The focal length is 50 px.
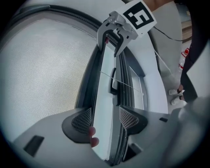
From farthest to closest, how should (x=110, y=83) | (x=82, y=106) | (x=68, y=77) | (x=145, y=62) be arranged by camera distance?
1. (x=145, y=62)
2. (x=110, y=83)
3. (x=68, y=77)
4. (x=82, y=106)

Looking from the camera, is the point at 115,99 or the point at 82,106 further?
the point at 115,99

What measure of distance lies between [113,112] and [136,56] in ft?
2.06

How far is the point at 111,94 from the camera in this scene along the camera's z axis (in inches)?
9.29

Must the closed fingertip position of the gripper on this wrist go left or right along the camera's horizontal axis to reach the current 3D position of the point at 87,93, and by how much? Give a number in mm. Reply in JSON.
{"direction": "left", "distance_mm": 44}

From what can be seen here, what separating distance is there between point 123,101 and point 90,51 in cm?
30.0

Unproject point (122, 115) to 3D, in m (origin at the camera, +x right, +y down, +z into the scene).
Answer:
(0.031, 0.060, 0.079)

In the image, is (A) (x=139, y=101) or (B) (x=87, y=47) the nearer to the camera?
(B) (x=87, y=47)

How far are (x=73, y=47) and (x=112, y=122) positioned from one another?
1.283 ft

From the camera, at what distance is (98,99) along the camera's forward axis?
0.624 ft

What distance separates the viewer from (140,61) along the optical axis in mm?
540

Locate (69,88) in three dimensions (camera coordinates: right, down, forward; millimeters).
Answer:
(-113, 16, 137)

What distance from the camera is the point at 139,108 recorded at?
0.53 metres

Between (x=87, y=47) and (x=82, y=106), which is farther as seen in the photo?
(x=87, y=47)

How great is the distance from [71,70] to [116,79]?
20.3 cm

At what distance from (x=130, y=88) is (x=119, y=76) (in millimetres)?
83

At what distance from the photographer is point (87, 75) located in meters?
0.11

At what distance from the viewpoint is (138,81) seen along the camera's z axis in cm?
74.4

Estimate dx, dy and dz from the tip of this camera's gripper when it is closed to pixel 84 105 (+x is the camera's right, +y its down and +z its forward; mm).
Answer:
(-49, -9, -19)

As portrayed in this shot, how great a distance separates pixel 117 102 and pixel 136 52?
571mm

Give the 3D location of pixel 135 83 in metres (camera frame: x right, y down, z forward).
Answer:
(0.413, 0.003, 0.618)

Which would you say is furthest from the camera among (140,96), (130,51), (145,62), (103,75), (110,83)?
(140,96)

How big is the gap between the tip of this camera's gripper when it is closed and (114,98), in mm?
116

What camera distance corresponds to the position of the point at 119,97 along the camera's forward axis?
211mm

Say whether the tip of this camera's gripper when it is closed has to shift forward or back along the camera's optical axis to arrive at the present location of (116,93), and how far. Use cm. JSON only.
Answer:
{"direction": "forward", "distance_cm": 10.4}

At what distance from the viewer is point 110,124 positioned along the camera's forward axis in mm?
186

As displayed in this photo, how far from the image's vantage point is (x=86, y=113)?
7.1 centimetres
